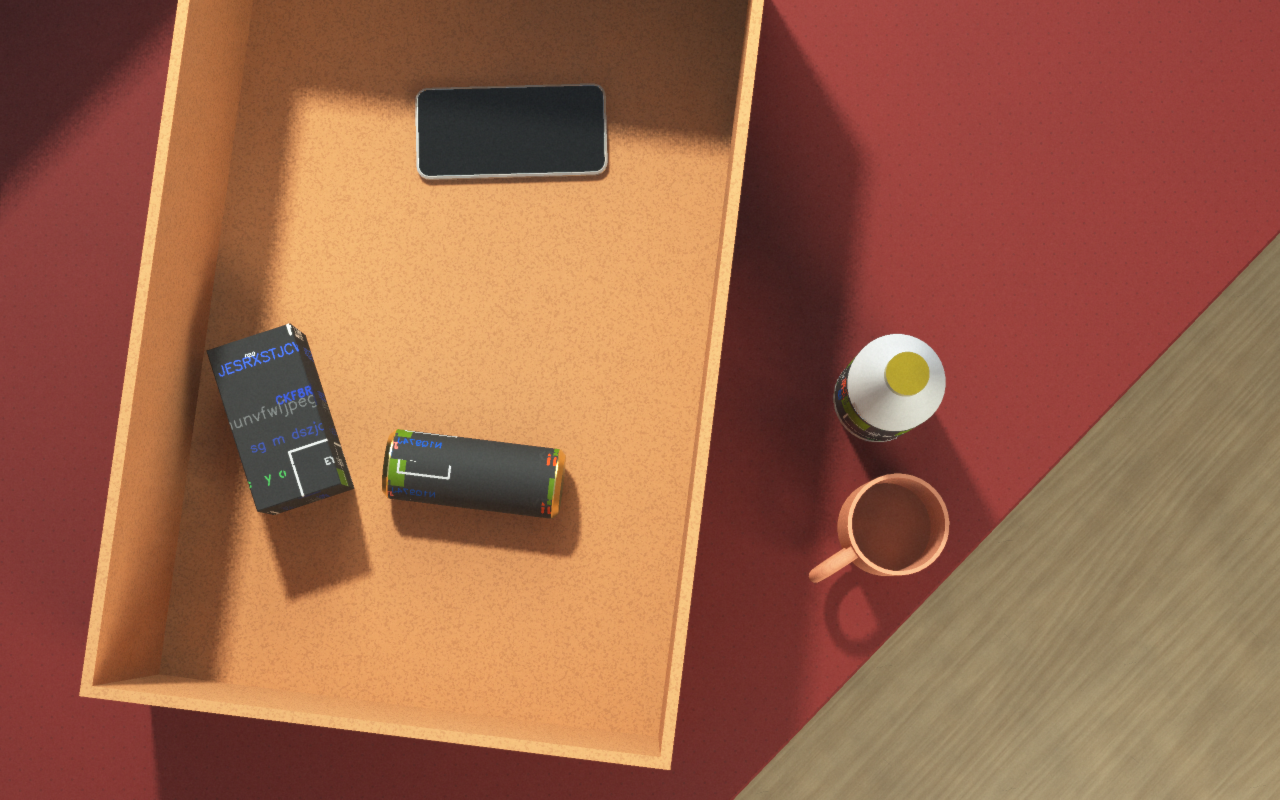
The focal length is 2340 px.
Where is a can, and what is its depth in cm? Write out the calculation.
Location: (473, 473)
Edges: (384, 462), (562, 484)
Size in the image = √((562 − 384)² + (484 − 462)²) = 179 px
True size ≈ 13.4 cm
Distance from the camera = focal length × true size / size in the image = 2340 × 13.4 / 179 = 175.2 cm
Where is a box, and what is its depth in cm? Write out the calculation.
Location: (280, 419)
Edges: (253, 335), (307, 503)
Size in the image = √((307 − 253)² + (503 − 335)²) = 176 px
True size ≈ 13.1 cm
Distance from the camera = focal length × true size / size in the image = 2340 × 13.1 / 176 = 174.2 cm
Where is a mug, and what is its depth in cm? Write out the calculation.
Location: (889, 528)
Edges: (873, 480), (881, 575)
Size in the image = √((881 − 873)² + (575 − 480)²) = 95 px
True size ≈ 7.3 cm
Distance from the camera = focal length × true size / size in the image = 2340 × 7.3 / 95 = 179.8 cm
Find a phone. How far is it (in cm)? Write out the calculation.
Location: (511, 131)
Edges: (416, 134), (606, 129)
Size in the image = √((606 − 416)² + (134 − 129)²) = 190 px
True size ≈ 14.7 cm
Distance from the camera = focal length × true size / size in the image = 2340 × 14.7 / 190 = 181.0 cm
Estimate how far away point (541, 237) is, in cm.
181.4
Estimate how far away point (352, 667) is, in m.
1.787
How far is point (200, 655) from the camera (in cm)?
178.8
